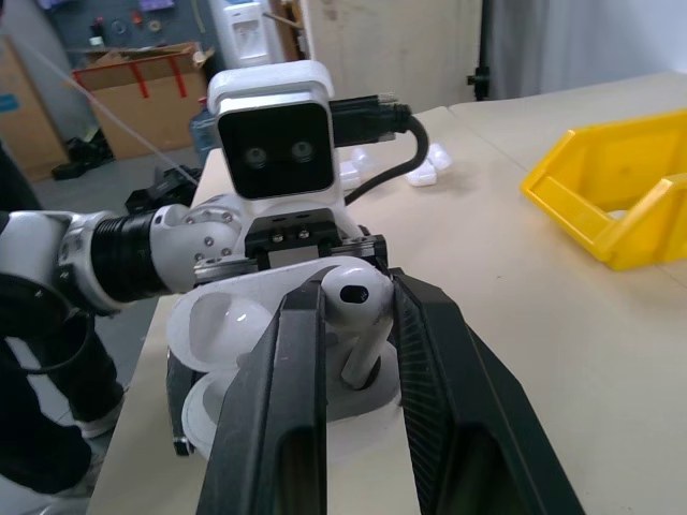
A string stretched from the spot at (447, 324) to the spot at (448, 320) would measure 1 millimetre.
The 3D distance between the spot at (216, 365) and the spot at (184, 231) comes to 149 millimetres.
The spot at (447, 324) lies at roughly 73 millimetres from the camera.
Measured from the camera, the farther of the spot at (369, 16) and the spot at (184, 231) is the spot at (369, 16).
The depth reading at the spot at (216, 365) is 103 millimetres.
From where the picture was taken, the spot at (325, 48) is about 992 millimetres away.
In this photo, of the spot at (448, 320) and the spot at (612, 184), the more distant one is the spot at (612, 184).
